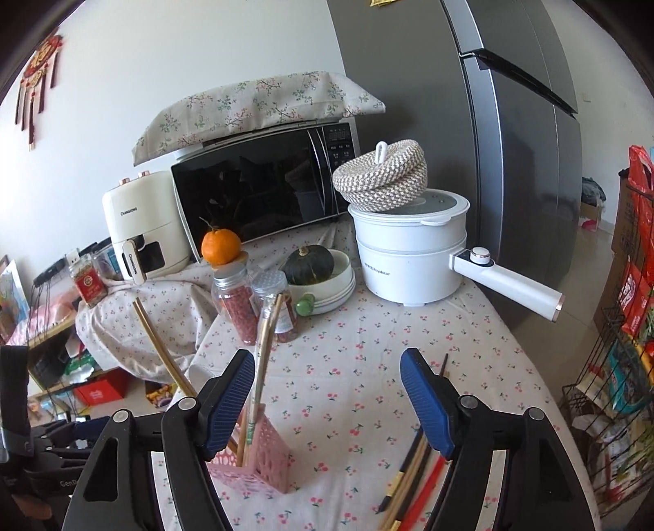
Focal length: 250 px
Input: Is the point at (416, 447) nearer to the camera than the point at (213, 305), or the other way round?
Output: In the comparison between the point at (213, 305) and the point at (416, 447), the closer to the camera is the point at (416, 447).
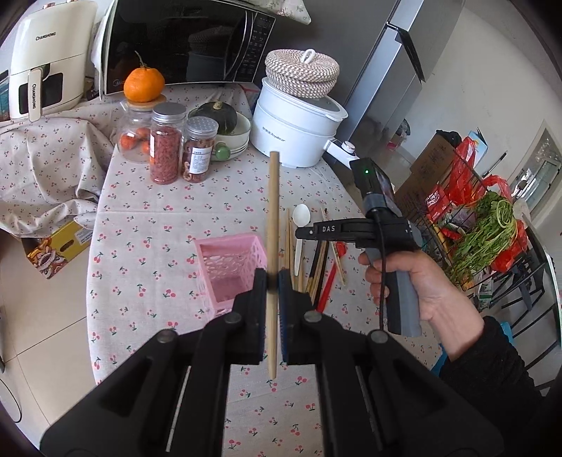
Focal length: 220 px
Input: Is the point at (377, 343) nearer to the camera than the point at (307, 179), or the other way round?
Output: In the comparison between the point at (307, 179) and the point at (377, 343), the closer to the camera is the point at (377, 343).
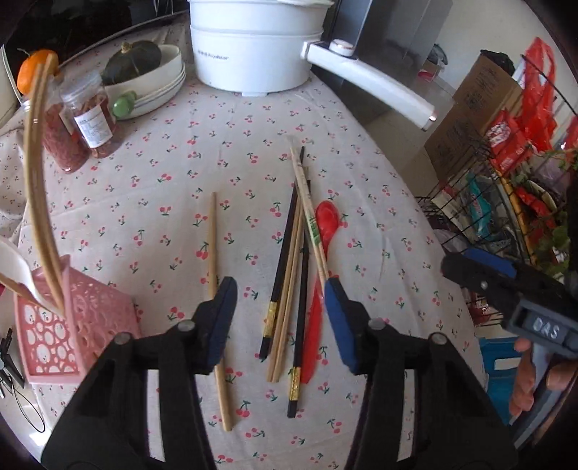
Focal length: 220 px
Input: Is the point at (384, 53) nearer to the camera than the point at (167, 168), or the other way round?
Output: In the comparison between the point at (167, 168) and the point at (384, 53), the closer to the camera is the point at (167, 168).
